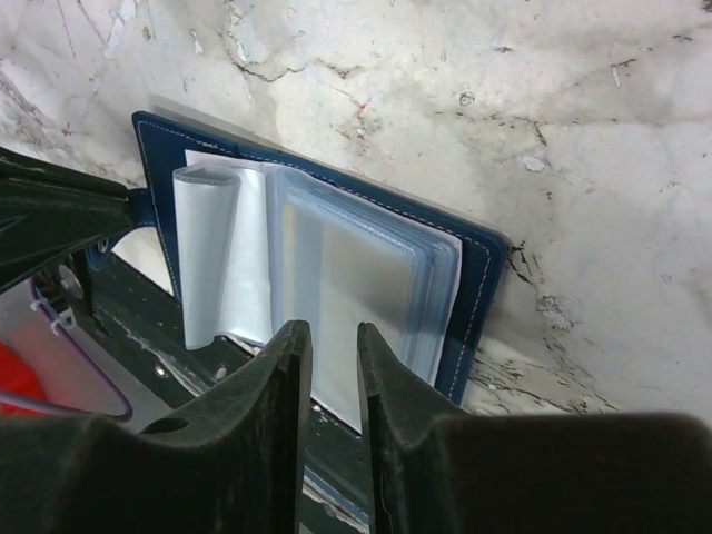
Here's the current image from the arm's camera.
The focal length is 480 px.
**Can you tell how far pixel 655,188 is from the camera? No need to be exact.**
11 cm

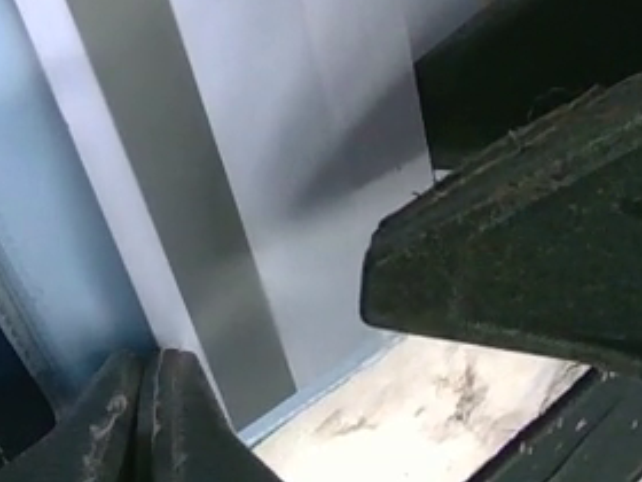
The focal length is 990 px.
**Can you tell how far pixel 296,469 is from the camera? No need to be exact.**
19 cm

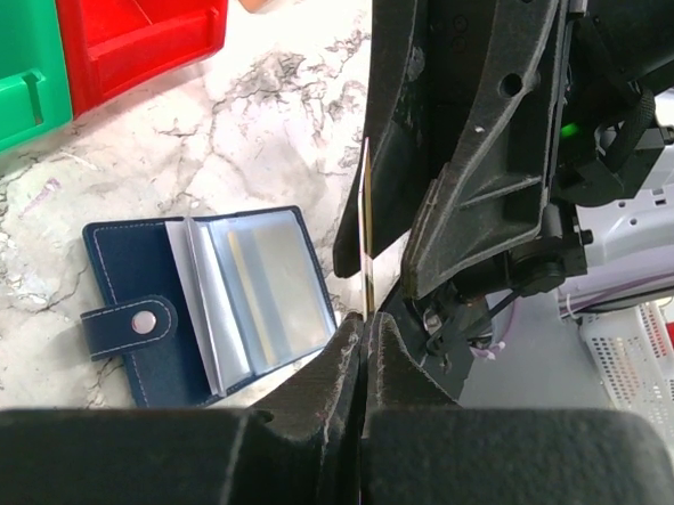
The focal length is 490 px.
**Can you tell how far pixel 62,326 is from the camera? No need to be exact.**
24 cm

